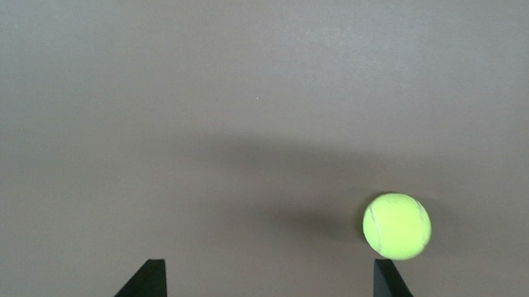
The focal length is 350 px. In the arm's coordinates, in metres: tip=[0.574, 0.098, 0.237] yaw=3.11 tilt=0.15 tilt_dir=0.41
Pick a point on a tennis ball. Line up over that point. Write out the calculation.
Tennis ball: at (396, 221)
Where the gripper would land: (311, 159)
Error right in the image ~ 0.084 m
Error up in the image ~ -0.048 m
Image right, in the arm's axes = (cos(yaw), sin(yaw)) = (cos(3.11), sin(3.11)) = (-1.000, 0.032)
Image up, in the arm's axes = (-sin(yaw), cos(yaw)) = (-0.032, -1.000)
Move = error right * image right + error up * image up = 0.084 * (-1.000, 0.032) + (-0.048) * (-0.032, -1.000) = (-0.082, 0.051) m
Target = tip + move = (0.574, 0.098) + (-0.082, 0.051) = (0.492, 0.149) m
Length of the move = sqrt((-0.082)**2 + 0.051**2) = 0.097 m
Lined up before the move (within 0.02 m)? 0.097 >= 0.02, so no
